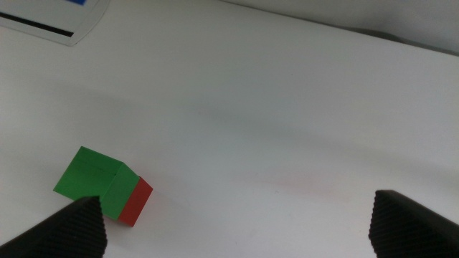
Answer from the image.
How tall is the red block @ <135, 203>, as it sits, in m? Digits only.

0.044

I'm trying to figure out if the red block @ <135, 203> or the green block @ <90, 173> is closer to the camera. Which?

green block

